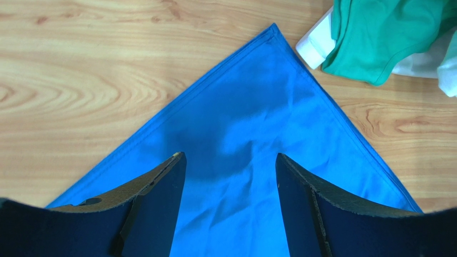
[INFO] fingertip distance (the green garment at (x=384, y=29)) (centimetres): 23
